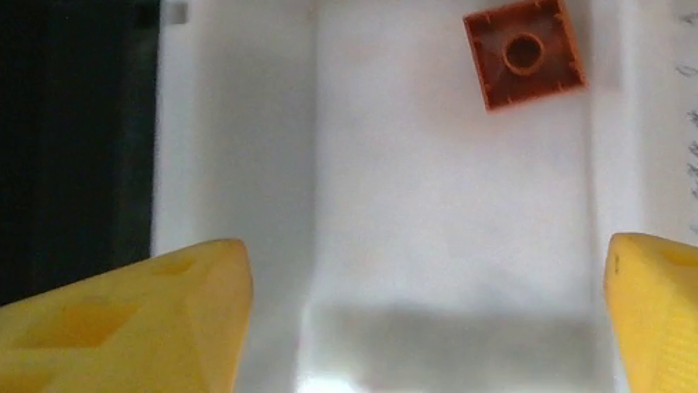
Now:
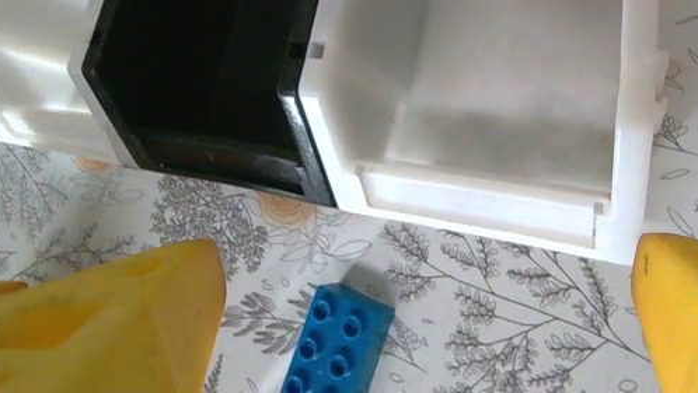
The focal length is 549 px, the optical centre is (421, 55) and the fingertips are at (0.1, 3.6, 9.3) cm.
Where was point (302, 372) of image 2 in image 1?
out of view
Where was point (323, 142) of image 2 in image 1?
out of view
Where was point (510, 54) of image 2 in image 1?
[439, 221]
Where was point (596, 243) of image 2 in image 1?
out of view
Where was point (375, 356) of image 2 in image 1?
out of view
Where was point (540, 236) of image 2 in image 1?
out of view
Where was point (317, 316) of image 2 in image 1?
out of view
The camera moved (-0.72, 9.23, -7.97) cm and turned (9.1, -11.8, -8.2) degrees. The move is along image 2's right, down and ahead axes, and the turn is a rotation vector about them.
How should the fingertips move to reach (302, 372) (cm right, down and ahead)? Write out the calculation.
In image 1: out of view, so can't triangulate
Depth ≈ 23.0 cm
Right of the camera ≈ -5.1 cm
Down from the camera ≈ 13.4 cm
Offset = (right, down, depth) - fingertips = (-5.1, 13.4, 23.0) - (0.1, 3.6, 9.3) = (-5.2, 9.8, 13.7) cm
Between the fingers? no
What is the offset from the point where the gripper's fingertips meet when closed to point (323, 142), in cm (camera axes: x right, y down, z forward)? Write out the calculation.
In image 1: out of view, so can't triangulate
Depth ≈ 21.3 cm
Right of the camera = (x - centre x) · depth / focal length = (323 - 421) · 21.3 / 549 = -3.8 cm
Down from the camera = (y - centre y) · depth / focal length = (142 - 55) · 21.3 / 549 = 3.4 cm
Offset = (right, down, depth) - fingertips = (-3.8, 3.4, 21.3) - (0.1, 3.6, 9.3) = (-3.9, -0.2, 12.0) cm
Between the fingers? no
